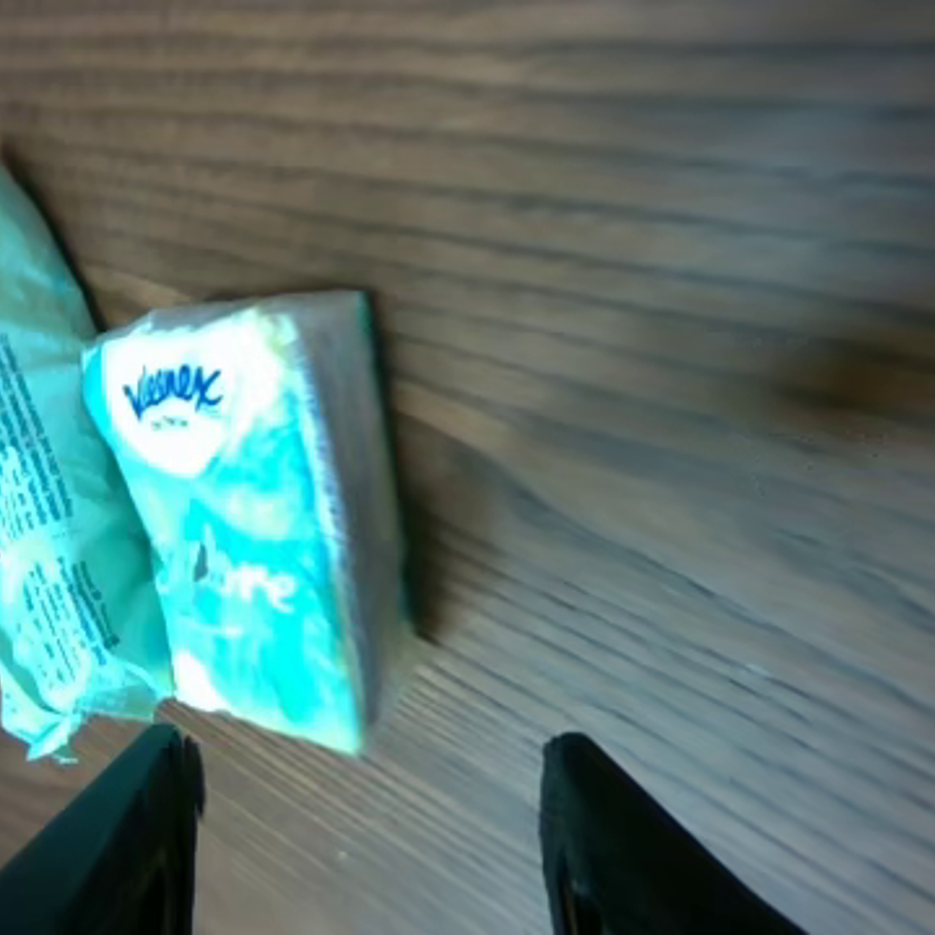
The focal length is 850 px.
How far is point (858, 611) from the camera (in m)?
0.121
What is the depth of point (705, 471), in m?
0.126
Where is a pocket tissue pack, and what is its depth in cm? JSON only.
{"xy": [232, 393], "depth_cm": 13.1}
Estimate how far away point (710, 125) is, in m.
0.111
